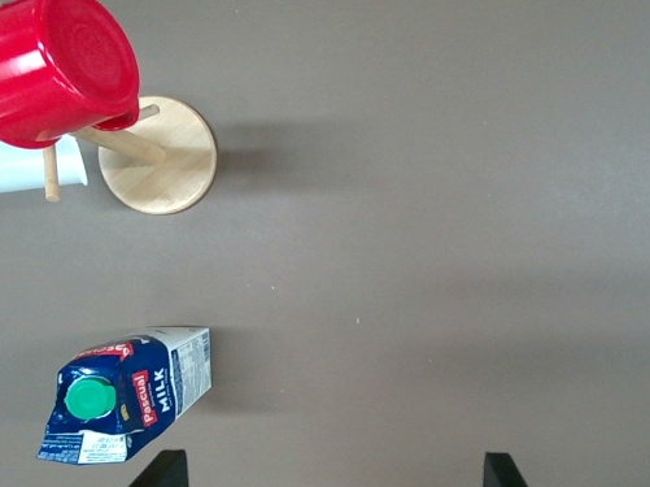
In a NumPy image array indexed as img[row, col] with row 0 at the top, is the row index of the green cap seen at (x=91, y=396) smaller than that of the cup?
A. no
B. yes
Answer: A
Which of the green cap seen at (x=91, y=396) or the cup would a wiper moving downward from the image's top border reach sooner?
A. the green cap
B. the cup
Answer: B
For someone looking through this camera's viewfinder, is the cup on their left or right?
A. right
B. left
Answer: B
